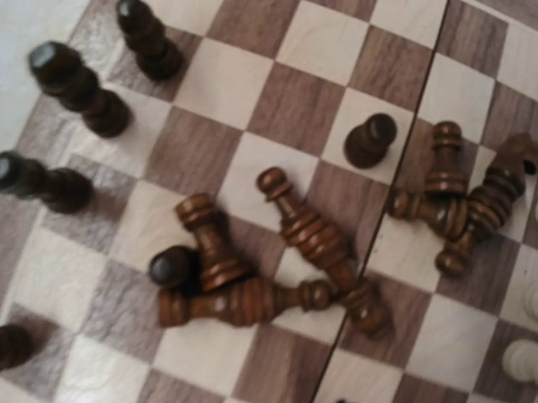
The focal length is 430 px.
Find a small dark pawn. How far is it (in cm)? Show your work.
Position in the image: (160, 59)
Opposite edges: (129, 48), (164, 27)
Apparent size = √((164 - 129)² + (48 - 27)²) = 41 px
Real size ≈ 1.4 cm
Depth = focal length × real size / apparent size = 430 × 1.4 / 41 = 14.7 cm
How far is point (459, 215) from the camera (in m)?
0.140
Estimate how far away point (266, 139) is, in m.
0.158
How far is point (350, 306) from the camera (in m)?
0.139
